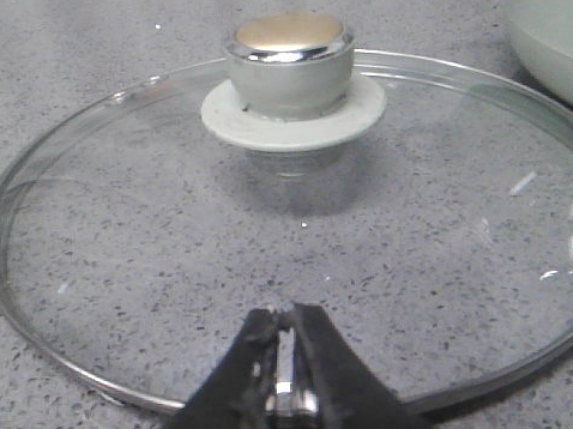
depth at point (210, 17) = 0.444 meters
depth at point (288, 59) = 0.202 meters
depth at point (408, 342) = 0.173 meters
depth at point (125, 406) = 0.161 meters
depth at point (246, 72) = 0.209 meters
